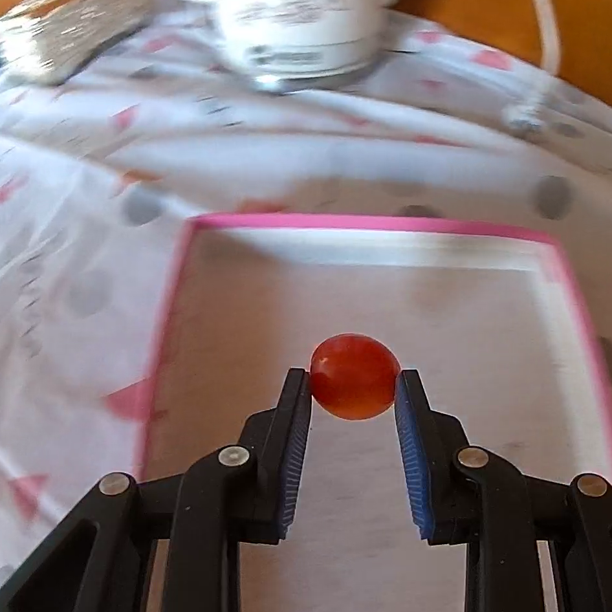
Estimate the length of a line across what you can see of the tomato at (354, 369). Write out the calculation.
Actual size: about 2.8 cm
Edges: (344, 419), (361, 335)
Size in the image = sqrt((361 - 344)^2 + (419 - 335)^2) = 86 px
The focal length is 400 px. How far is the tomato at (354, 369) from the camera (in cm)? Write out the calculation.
Distance = focal length * actual size / size in the image = 400 * 2.8 / 86 = 13.0 cm
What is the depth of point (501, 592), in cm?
3.9
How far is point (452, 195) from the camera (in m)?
0.241
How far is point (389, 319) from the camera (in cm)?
18.8
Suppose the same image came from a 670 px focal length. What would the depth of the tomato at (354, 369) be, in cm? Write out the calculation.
Distance = focal length * actual size / size in the image = 670 * 2.8 / 86 = 21.8 cm
